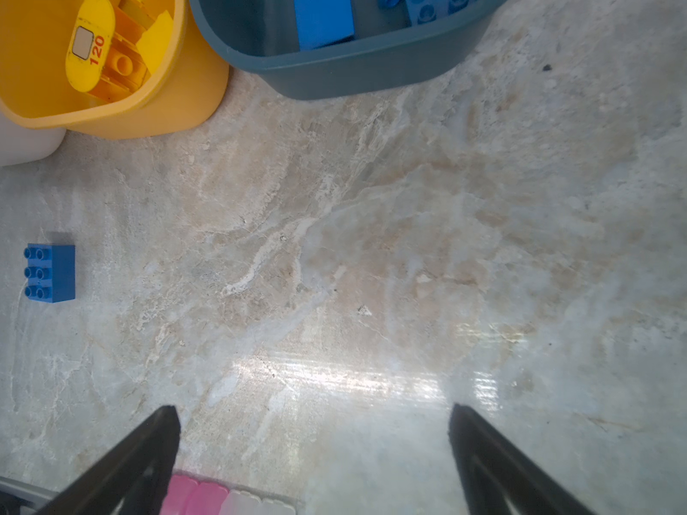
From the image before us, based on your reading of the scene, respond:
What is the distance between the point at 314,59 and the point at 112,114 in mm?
120

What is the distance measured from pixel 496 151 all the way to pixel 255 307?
184mm

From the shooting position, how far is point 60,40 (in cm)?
20.9

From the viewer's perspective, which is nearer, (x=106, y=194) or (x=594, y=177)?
(x=594, y=177)

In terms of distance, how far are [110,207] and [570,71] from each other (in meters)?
0.34

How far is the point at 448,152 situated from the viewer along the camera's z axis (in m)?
0.18

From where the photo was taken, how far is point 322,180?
199mm

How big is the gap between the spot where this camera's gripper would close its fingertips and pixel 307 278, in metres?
0.12

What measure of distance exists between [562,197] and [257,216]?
0.19 metres

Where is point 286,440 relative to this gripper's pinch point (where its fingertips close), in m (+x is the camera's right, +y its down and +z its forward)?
(-0.033, 0.077, 0.119)

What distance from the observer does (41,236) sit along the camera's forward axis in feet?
0.83

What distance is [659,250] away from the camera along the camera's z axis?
6.57 inches

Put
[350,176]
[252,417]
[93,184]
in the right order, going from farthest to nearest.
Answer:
1. [93,184]
2. [252,417]
3. [350,176]

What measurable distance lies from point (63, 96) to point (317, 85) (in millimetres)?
212

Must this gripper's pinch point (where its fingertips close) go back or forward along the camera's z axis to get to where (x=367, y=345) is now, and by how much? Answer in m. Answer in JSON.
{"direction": "forward", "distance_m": 0.104}

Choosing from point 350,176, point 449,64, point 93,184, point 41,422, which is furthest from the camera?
point 41,422

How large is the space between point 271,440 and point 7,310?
31.0cm

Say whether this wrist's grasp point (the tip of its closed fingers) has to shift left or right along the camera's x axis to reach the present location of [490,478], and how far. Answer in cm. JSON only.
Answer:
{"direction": "right", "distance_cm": 4.8}

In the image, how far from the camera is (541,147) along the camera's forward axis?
0.17 m

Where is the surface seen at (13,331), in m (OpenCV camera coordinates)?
(-0.343, 0.072, 0.267)

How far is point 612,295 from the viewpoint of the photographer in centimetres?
17.1

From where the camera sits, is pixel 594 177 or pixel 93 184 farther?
pixel 93 184

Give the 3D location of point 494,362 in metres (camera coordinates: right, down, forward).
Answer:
(0.090, 0.059, 0.184)

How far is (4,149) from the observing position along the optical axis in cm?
20.6

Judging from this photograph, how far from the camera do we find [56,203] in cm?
24.7

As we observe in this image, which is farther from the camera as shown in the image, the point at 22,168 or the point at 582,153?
the point at 22,168

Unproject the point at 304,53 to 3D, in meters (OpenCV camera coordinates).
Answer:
(-0.018, -0.086, 0.129)
